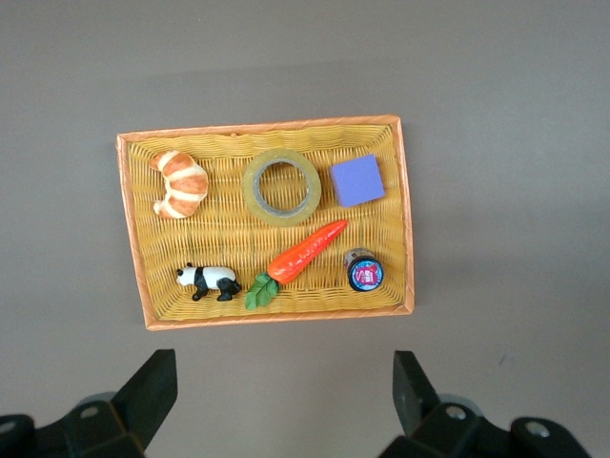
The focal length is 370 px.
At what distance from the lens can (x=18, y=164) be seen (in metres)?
0.574

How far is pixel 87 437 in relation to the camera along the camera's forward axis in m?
0.093

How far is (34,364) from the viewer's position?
2.003 ft

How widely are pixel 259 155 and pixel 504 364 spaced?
52.3 centimetres

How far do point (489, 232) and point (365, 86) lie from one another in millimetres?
302

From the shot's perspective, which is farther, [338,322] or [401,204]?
[338,322]

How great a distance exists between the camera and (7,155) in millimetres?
572

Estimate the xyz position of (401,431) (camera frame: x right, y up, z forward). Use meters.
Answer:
(0.159, -0.335, 0.620)

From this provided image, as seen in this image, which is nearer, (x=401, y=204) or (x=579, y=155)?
(x=401, y=204)

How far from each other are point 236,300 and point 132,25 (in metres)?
0.444

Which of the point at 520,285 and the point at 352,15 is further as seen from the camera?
the point at 520,285

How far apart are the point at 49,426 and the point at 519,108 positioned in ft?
2.165

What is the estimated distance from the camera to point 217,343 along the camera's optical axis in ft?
1.991

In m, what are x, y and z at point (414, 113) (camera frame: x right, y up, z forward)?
(0.163, 0.185, 0.566)

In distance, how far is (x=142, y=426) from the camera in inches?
4.74

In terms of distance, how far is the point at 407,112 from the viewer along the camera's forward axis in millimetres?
566

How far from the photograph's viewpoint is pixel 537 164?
57.6 cm

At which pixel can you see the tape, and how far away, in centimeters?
(282, 186), 57.7 centimeters
